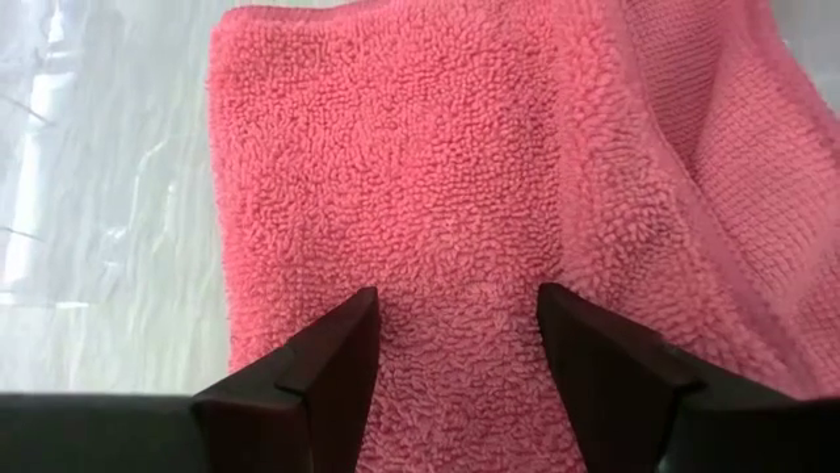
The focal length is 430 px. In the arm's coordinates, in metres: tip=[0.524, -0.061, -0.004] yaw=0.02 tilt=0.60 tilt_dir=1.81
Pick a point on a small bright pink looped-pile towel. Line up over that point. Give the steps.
Small bright pink looped-pile towel: pixel (477, 149)
Going straight down, the gripper lands at: (463, 315)
Offset right in the picture ≈ 0.005 m
Offset up in the picture ≈ 0.044 m
Picture right, in the arm's axes = (cos(yaw), sin(yaw)) = (cos(0.02), sin(0.02)) = (1.000, 0.020)
Picture up, in the arm's axes = (-sin(yaw), cos(yaw)) = (-0.020, 1.000)
Move = offset right * picture right + offset up * picture up = 0.005 * (1.000, 0.020) + 0.044 * (-0.020, 1.000) = (0.004, 0.044) m
New position = tip + move = (0.524, -0.061) + (0.004, 0.044) = (0.528, -0.017) m
Distance to move = sqrt(0.004^2 + 0.044^2) = 0.044 m
Lined up before moving (within 0.02 m)? 0.044 >= 0.02, so no
